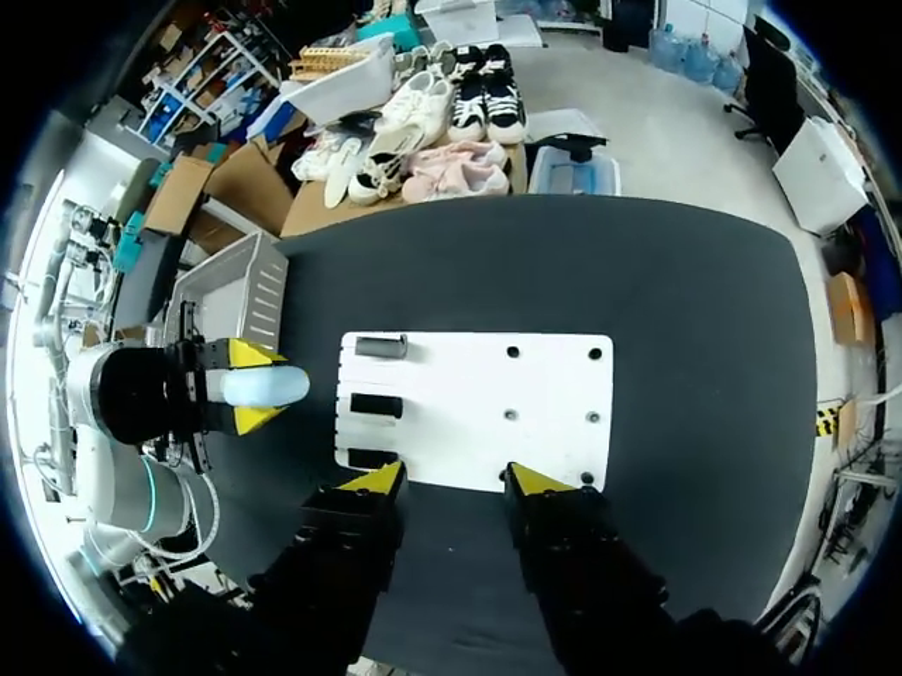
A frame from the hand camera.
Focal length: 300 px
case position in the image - (265, 387)
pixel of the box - (233, 288)
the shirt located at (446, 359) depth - can't see any shirt
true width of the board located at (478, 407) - 16.0 centimetres
